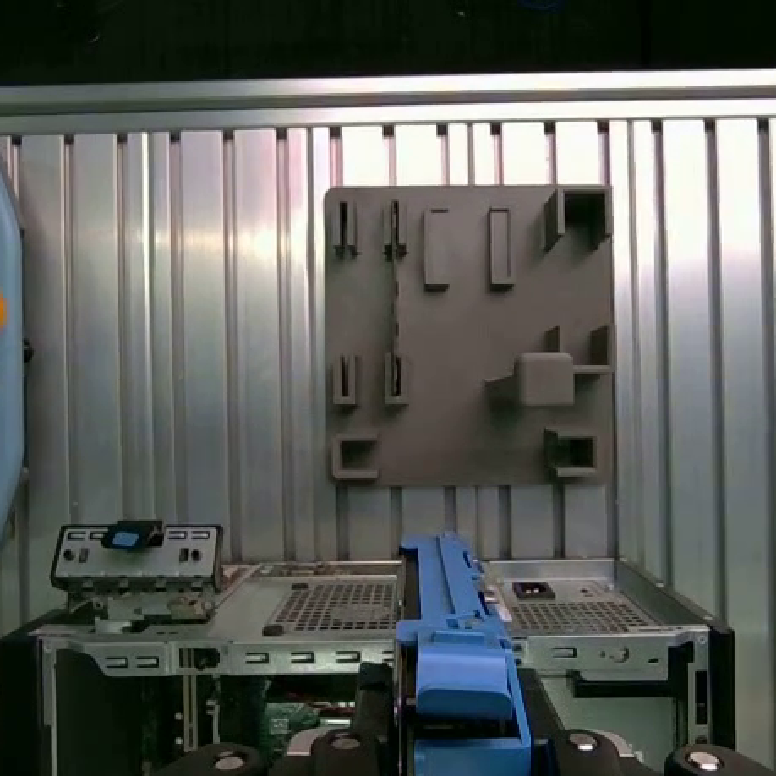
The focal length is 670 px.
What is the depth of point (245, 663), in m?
0.32
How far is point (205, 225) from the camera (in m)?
0.49
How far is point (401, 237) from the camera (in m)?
0.46
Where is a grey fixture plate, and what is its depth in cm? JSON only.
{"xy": [470, 337], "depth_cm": 48.1}
